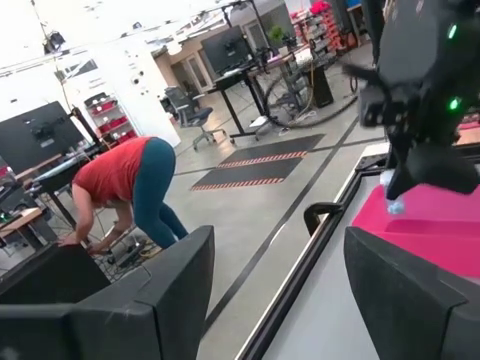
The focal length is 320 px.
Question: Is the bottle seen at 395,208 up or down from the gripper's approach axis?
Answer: down

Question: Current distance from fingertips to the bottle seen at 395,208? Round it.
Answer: 18 inches

